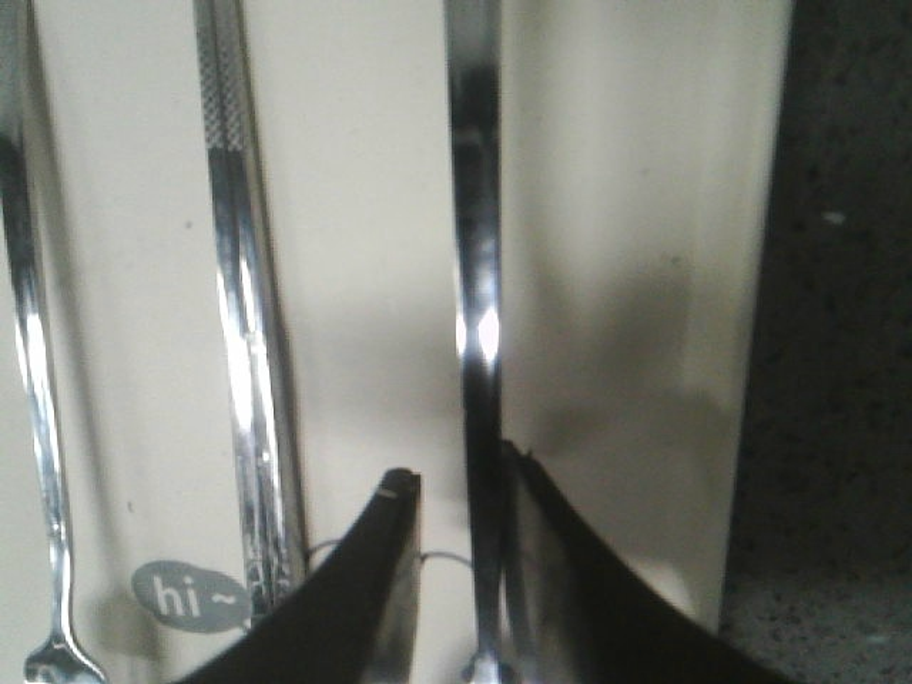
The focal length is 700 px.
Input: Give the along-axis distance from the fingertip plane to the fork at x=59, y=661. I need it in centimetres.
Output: 2.3 centimetres
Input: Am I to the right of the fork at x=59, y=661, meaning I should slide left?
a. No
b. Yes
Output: b
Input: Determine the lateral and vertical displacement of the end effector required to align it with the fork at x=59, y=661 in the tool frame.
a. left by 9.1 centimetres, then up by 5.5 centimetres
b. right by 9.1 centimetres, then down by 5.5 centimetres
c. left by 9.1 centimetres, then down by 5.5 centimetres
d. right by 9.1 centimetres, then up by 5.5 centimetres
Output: c
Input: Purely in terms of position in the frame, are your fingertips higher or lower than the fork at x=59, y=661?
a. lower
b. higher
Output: b
